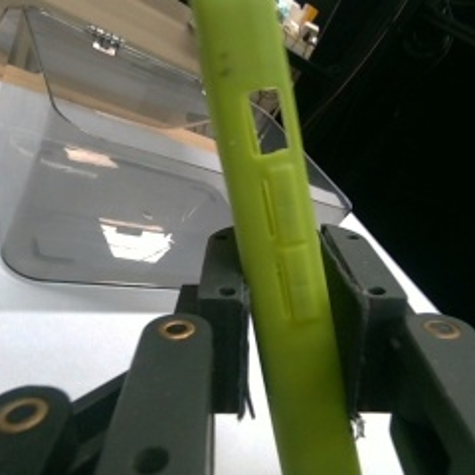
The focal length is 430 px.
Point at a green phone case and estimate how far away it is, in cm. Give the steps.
Position in the image: (238, 28)
Edge pixels: (239, 243), (315, 229)
Span in the image = √((315 − 239)² + (243 − 229)²) = 77 px
Real span ≈ 1.5 cm
Depth = focal length × real span / span in the image = 430 × 1.5 / 77 = 8.4 cm
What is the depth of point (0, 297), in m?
0.22
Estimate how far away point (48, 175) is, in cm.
20.6
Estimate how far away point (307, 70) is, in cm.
138.9
